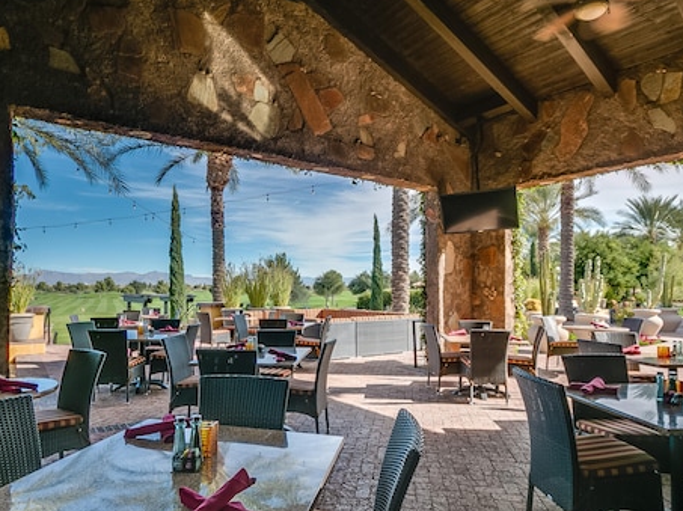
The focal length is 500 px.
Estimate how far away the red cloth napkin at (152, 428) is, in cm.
216.8
